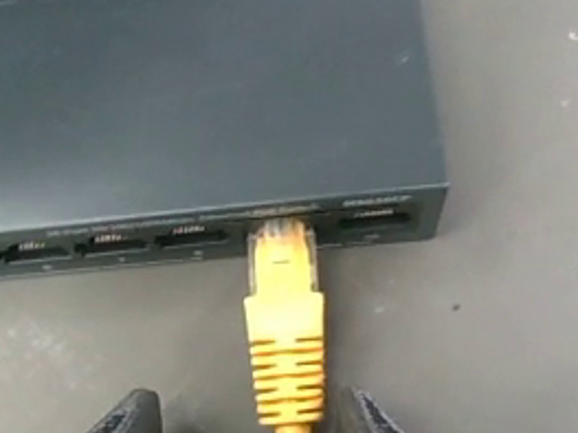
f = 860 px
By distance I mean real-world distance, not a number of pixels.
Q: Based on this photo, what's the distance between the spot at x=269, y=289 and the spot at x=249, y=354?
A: about 1.8 centimetres
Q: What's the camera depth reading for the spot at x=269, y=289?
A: about 14.6 centimetres
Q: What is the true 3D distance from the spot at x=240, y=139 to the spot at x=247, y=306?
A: about 2.8 centimetres
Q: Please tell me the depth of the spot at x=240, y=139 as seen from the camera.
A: about 14.8 centimetres
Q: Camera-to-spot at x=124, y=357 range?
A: about 16.0 centimetres
